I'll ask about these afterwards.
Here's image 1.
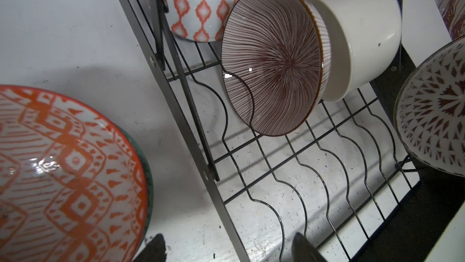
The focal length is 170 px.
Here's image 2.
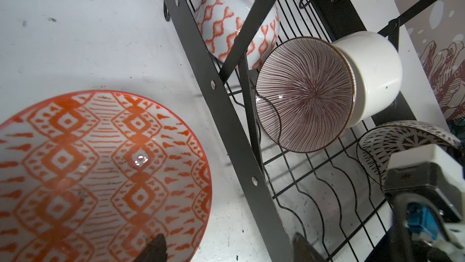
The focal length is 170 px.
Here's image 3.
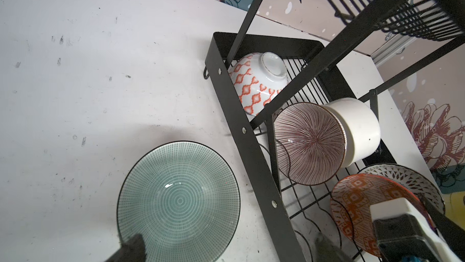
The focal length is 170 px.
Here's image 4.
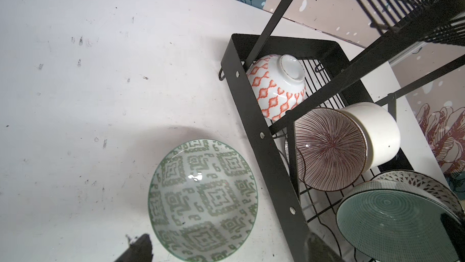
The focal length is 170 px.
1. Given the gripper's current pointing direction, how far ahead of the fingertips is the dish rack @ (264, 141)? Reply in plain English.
It's 14.3 cm.
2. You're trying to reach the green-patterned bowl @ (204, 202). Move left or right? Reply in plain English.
For the green-patterned bowl @ (204, 202), it's left.
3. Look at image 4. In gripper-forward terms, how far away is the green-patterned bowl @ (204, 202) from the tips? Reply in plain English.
Approximately 10.7 cm.
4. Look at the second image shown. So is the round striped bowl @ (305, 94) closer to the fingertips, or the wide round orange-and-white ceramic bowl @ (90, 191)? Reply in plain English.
It's the wide round orange-and-white ceramic bowl that's closer.
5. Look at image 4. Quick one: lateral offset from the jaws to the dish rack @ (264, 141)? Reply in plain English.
Around 5.1 cm right.
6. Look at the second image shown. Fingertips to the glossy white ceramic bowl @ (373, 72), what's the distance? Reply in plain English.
Looks like 21.5 cm.
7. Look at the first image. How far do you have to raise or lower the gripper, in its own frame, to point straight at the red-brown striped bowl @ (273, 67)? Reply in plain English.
7.2 cm up.
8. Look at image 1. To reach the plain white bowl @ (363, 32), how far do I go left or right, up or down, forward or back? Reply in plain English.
Move the gripper 11.4 cm right, 10.0 cm up and 10.3 cm forward.
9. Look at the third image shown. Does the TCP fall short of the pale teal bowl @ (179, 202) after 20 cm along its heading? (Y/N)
N
